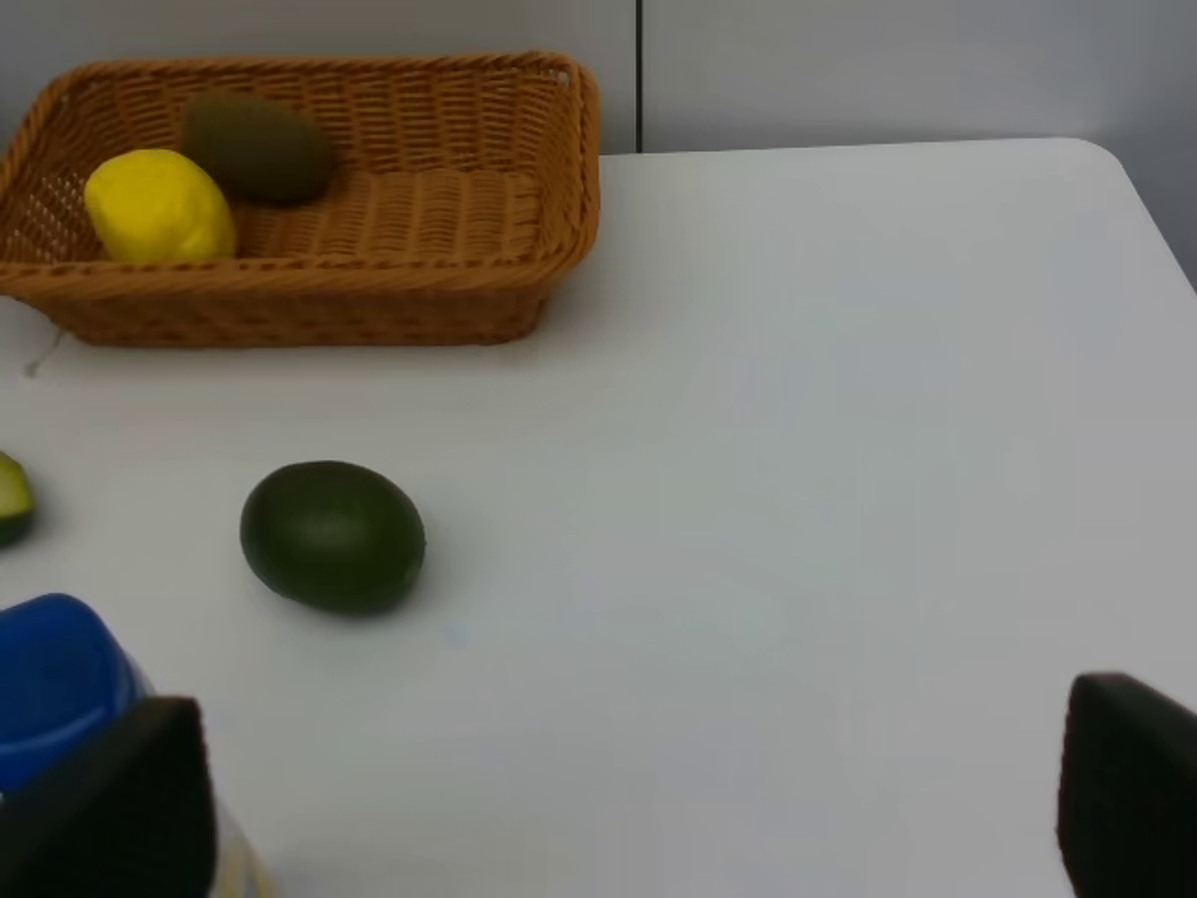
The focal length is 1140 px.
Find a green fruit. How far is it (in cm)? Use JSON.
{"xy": [335, 539], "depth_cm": 42.6}
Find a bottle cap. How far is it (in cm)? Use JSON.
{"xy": [57, 683], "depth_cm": 24.9}
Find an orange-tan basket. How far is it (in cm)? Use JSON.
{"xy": [563, 171], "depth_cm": 60.1}
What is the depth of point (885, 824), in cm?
39.7
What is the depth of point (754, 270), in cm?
60.6
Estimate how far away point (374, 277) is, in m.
0.50
